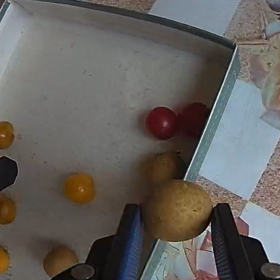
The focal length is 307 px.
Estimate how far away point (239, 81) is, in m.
0.19
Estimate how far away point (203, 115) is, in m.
0.18
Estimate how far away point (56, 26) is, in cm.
24.2
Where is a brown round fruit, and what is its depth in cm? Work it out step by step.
Pixel: (178, 208)
Edges: (167, 241), (185, 180)
Apparent size = sqrt((185 - 167)**2 + (241 - 180)**2) = 64 px
Real size ~ 2.6 cm
Distance = focal length * real size / apparent size = 307 * 2.6 / 64 = 12.5 cm
